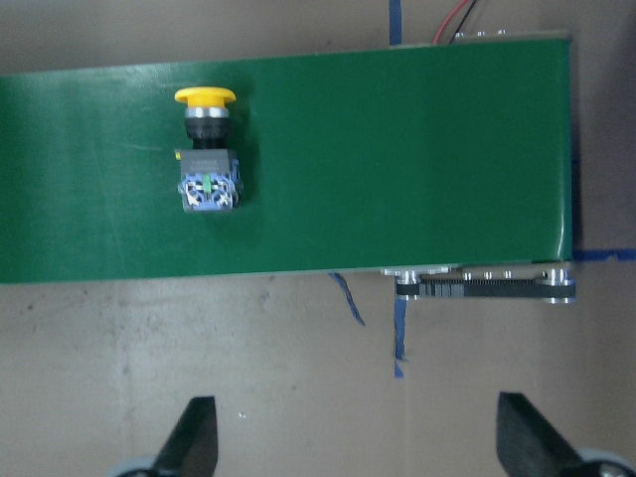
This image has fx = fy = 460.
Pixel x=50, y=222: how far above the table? 6.8 cm
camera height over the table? 39.7 cm
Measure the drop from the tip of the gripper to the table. 24.2 cm
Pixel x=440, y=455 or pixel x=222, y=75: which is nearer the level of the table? pixel x=440, y=455
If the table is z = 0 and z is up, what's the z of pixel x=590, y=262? 0.0 cm
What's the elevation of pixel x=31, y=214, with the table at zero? 6.7 cm
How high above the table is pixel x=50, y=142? 6.7 cm
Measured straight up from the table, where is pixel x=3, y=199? 6.7 cm
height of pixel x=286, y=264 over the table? 7.1 cm
